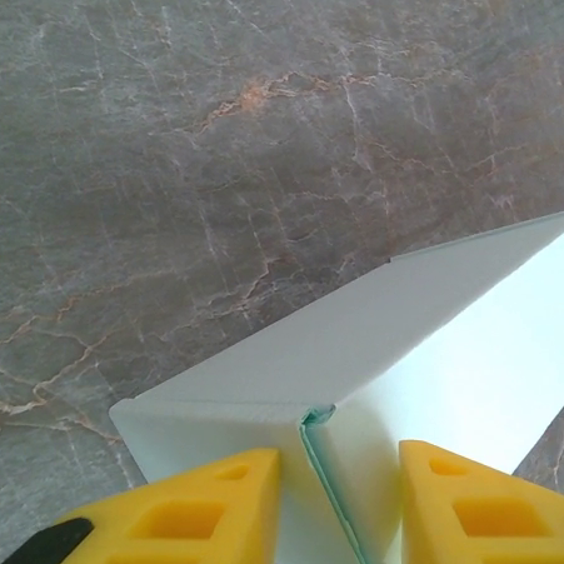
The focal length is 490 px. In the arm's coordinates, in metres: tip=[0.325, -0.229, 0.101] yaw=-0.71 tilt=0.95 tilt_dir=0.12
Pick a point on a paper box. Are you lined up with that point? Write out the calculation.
Paper box: pixel (457, 348)
Spot straight below the gripper: (333, 468)
Offset right in the image ≈ 0.032 m
Offset up in the image ≈ 0.024 m
Image right, in the arm's axes = (cos(yaw), sin(yaw)) = (cos(-0.71), sin(-0.71)) = (0.758, -0.652)
Image up, in the arm's axes = (-sin(yaw), cos(yaw)) = (0.652, 0.758)
Move = offset right × image right + offset up × image up = 0.032 × (0.758, -0.652) + 0.024 × (0.652, 0.758) = (0.040, -0.003) m
Target = tip + move = (0.325, -0.229) + (0.040, -0.003) = (0.365, -0.232) m
Length of the move = √(0.040² + (-0.003)²) = 0.040 m
Lined up (within 0.02 m)? 0.040 ≥ 0.02, so no
